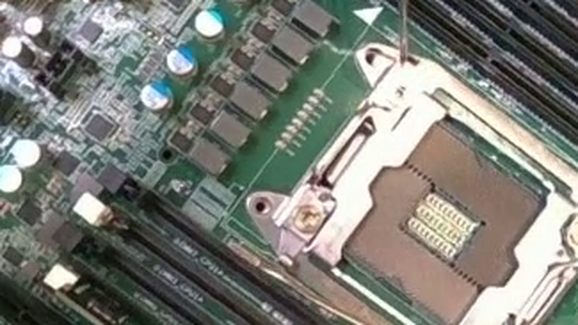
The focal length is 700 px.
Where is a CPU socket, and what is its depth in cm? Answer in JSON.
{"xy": [445, 215], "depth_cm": 21.6}
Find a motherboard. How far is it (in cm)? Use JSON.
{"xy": [239, 126], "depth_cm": 20.9}
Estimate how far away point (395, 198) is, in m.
0.214
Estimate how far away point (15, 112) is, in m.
0.216
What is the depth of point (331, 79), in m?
0.215
